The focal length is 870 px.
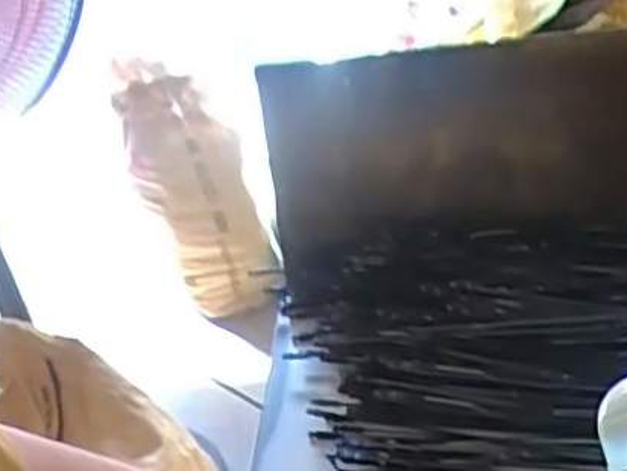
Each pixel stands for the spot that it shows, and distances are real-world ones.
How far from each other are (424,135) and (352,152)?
63 mm

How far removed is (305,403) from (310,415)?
10 millimetres

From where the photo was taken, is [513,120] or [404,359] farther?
[513,120]

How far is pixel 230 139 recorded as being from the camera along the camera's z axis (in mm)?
1838

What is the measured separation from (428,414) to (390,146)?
0.826 feet

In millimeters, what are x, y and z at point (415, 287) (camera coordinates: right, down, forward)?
(63, 32, 536)

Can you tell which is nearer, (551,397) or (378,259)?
(551,397)

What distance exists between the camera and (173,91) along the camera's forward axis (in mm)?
1810

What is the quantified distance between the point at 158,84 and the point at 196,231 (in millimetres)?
348

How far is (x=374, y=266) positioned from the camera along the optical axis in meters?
0.56

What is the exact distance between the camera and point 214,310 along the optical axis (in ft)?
6.72

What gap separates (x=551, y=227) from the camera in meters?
0.55

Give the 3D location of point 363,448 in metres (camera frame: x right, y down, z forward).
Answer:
(0.026, 0.111, 0.451)

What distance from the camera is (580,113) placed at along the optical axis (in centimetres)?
60.4

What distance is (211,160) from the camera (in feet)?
6.23

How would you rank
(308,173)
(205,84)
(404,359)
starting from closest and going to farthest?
(404,359)
(308,173)
(205,84)

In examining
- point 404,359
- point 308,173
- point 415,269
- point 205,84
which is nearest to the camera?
point 404,359

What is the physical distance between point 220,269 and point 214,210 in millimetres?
151

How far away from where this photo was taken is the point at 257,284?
1942mm

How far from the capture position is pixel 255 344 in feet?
6.51

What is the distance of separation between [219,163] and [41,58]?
2.782 ft

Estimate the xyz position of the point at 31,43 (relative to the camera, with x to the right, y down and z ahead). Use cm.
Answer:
(-33.9, -23.1, 104.4)

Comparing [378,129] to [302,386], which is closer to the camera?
[302,386]
